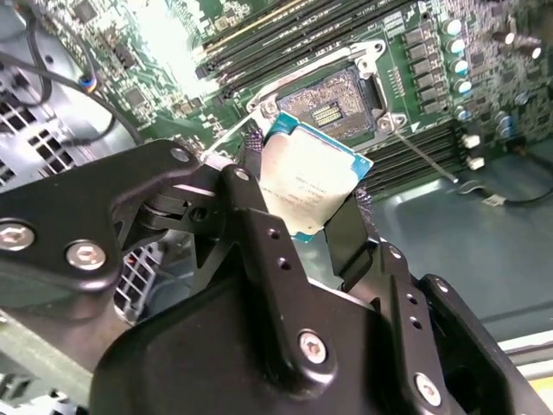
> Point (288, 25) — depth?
21.6 centimeters
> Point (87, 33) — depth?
22.5 centimeters
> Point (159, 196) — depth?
9.6 centimeters
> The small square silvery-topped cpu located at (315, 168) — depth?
14.2 centimeters
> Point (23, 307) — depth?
5.6 centimeters
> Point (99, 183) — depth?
7.8 centimeters
